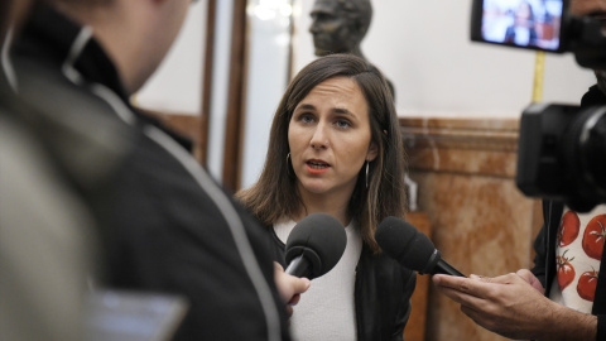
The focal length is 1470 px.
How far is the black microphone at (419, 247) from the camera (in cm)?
211.4
